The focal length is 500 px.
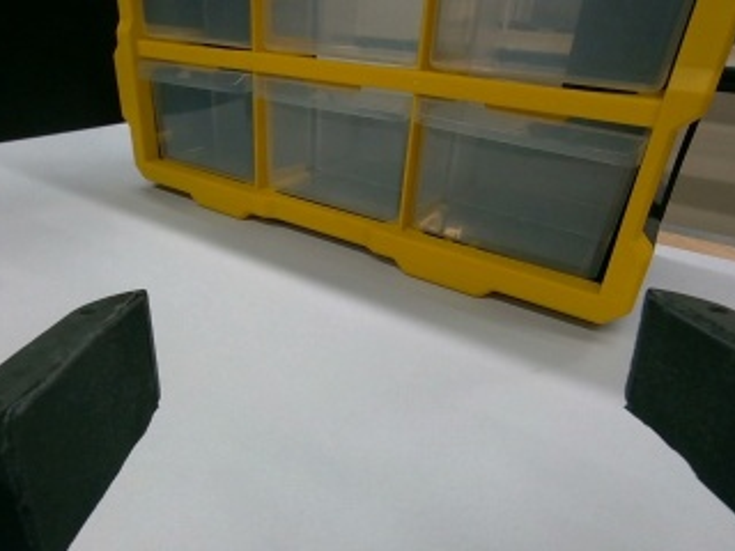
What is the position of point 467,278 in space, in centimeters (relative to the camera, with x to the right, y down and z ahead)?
(5.8, 0.2, 29.6)

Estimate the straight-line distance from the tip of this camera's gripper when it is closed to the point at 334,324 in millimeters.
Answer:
152

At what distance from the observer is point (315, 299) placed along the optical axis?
284 mm

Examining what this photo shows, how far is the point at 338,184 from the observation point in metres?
0.340

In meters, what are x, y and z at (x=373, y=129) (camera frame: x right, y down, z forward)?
(0.003, -0.090, 0.310)

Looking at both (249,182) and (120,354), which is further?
(249,182)

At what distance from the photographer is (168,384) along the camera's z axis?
0.697 feet

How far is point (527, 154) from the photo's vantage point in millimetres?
268

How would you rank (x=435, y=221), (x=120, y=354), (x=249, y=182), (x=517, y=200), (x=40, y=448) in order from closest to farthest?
(x=40, y=448)
(x=120, y=354)
(x=517, y=200)
(x=435, y=221)
(x=249, y=182)

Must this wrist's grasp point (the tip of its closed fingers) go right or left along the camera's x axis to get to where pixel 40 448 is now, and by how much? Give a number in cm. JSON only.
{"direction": "left", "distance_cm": 4.5}

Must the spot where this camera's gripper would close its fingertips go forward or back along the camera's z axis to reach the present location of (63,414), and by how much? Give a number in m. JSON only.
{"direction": "back", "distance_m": 0.049}

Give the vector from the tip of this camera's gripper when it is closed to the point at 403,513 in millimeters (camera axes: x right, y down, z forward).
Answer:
(7, 71, 53)

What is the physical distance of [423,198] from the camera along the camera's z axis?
0.309 metres

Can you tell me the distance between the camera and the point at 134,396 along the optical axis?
84mm

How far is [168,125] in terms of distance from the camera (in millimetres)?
405

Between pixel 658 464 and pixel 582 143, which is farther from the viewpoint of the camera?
pixel 582 143

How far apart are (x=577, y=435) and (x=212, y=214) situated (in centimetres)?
29.7

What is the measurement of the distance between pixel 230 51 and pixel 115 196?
16.3 centimetres

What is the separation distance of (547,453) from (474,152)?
164 millimetres

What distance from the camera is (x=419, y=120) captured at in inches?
11.03

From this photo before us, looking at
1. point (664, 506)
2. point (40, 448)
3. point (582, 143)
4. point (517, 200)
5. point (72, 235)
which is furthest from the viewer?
point (72, 235)

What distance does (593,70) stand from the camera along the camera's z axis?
0.238 metres

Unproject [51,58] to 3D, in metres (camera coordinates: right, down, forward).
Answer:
(-0.787, -0.541, 1.202)

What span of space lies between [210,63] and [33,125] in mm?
1160

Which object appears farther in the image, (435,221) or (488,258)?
(435,221)

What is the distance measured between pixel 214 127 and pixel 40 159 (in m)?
0.235

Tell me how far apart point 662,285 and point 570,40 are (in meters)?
0.175
